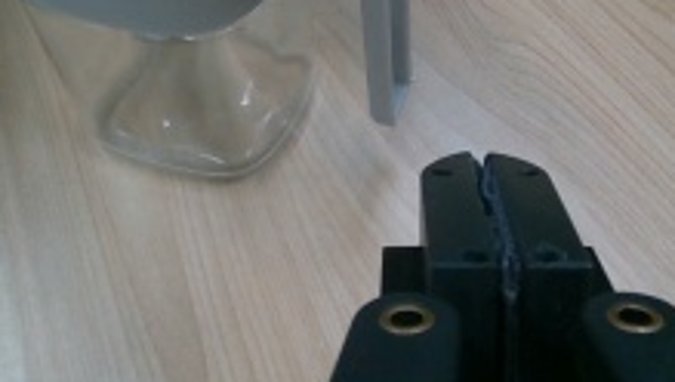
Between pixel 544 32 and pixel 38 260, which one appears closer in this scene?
pixel 38 260

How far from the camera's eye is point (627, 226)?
22.2 centimetres

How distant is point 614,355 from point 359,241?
161 millimetres

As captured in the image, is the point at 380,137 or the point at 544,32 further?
the point at 544,32

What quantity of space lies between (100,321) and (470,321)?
0.16 meters

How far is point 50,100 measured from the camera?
0.26 meters

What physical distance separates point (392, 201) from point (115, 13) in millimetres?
106

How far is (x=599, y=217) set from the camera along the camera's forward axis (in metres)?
0.22

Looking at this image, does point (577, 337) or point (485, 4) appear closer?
point (577, 337)

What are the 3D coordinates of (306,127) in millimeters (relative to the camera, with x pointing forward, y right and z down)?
(248, -10, -23)

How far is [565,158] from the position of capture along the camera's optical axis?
0.781 ft

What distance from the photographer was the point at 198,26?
0.17 meters

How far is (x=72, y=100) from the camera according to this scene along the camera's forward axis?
25.7cm

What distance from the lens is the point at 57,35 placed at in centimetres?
27.2

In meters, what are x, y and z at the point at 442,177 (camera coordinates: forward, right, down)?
(0.106, 0.017, -0.002)

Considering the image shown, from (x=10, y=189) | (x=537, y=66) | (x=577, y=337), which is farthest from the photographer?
(x=537, y=66)

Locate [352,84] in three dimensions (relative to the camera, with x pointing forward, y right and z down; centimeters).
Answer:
(25.9, 0.7, -4.1)

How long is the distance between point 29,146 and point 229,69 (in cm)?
7.4

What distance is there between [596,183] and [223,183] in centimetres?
13.1

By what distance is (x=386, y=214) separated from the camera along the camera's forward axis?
0.23 m

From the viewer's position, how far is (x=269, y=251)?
0.22m

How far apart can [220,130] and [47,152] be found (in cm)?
5.8

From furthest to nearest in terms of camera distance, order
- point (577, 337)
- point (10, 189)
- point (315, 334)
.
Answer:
point (10, 189), point (315, 334), point (577, 337)
